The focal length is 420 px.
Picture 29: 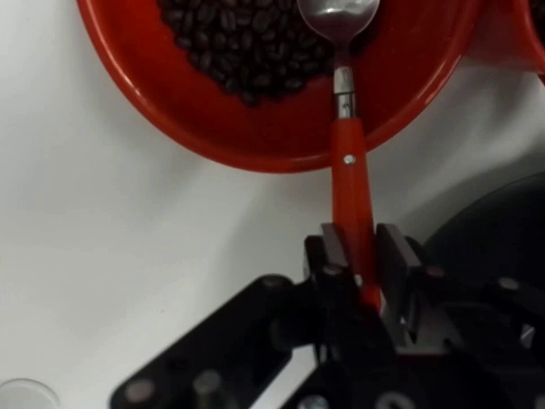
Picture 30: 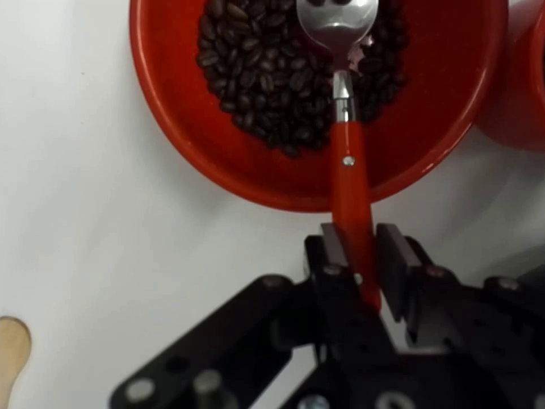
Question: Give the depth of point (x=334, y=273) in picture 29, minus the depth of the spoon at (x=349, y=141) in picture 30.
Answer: -52 mm

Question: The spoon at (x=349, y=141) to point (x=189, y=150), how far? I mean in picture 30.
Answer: approximately 73 mm

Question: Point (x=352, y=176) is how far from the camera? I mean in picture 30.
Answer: approximately 172 mm

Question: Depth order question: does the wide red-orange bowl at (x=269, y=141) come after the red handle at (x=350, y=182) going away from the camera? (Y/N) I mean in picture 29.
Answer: Y

